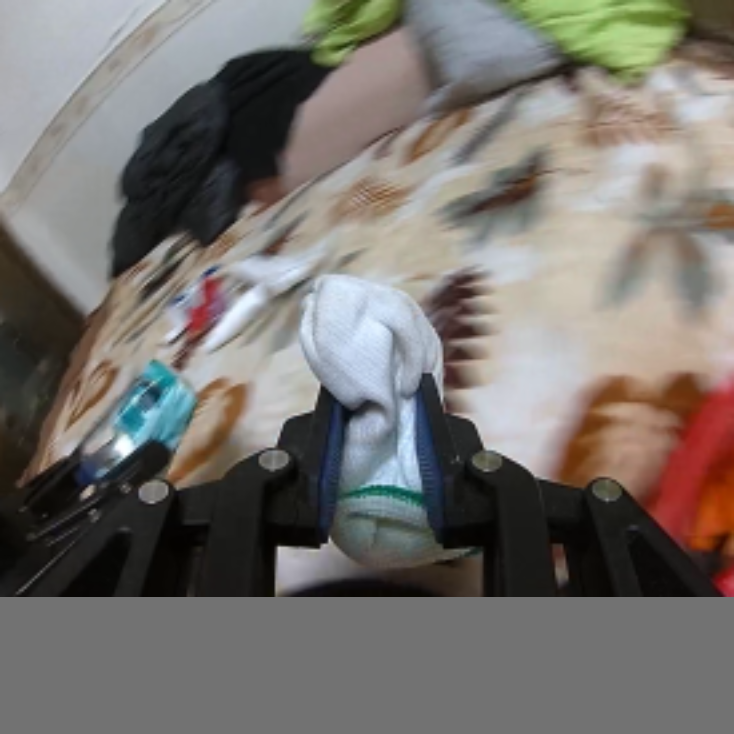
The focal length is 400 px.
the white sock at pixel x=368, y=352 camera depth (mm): 102
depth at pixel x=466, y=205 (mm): 400
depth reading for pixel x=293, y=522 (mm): 65
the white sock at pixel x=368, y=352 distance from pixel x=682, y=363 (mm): 200
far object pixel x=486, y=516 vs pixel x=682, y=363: pixel x=682, y=363
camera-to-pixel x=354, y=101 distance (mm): 719
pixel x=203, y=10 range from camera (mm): 781
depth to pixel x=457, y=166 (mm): 464
